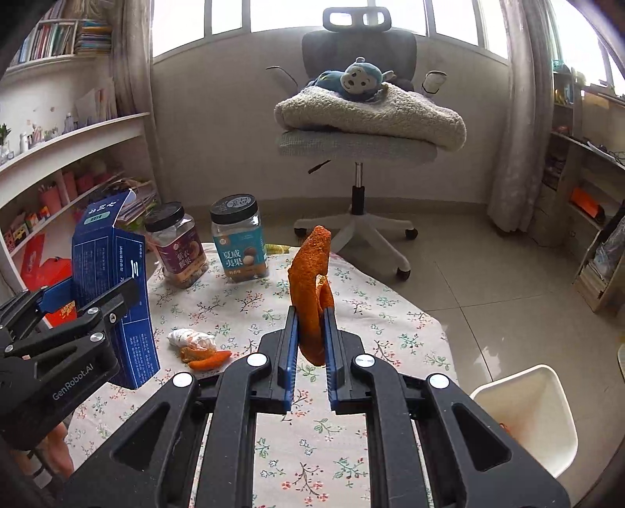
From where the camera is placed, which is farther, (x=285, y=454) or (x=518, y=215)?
(x=518, y=215)

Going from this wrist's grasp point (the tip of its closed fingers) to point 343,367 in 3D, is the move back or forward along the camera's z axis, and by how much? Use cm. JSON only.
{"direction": "back", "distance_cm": 5.4}

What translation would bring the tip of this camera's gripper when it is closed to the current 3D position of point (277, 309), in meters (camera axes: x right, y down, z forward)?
(-0.063, 0.059, 0.290)

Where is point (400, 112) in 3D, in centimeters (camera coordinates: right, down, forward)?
(22.5, -36.5, 50.8)

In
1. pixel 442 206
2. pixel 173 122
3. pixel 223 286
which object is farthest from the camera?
pixel 442 206

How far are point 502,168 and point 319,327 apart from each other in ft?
4.811

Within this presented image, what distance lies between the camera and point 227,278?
1.627 feet

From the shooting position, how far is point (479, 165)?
1140 millimetres

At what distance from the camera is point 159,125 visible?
104.1cm

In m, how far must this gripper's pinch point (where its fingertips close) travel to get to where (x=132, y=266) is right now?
0.129

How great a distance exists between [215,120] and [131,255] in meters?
1.253

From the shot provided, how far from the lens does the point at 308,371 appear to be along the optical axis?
12.51 inches

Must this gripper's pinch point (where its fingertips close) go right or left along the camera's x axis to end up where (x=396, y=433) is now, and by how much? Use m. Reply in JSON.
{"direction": "right", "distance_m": 0.020}

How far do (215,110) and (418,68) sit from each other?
3.620ft

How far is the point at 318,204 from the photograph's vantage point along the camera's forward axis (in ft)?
4.397

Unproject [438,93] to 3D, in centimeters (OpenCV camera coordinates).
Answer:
(67.7, -86.9, 95.1)

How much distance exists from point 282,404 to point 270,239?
3.602 feet

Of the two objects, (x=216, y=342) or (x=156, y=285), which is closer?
(x=216, y=342)

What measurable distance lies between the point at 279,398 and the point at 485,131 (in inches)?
63.22

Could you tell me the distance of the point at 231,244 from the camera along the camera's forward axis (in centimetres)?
43.1

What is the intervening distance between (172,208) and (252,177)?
36.18 inches

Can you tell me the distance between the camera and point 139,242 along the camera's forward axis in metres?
0.142

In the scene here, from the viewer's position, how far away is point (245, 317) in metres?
0.406

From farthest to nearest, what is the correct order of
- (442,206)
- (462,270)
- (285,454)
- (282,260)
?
(442,206) → (462,270) → (282,260) → (285,454)

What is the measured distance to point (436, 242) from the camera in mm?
1067

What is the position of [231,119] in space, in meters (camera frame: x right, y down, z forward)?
(-0.428, -0.717, 1.080)

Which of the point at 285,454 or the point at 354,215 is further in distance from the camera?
the point at 354,215
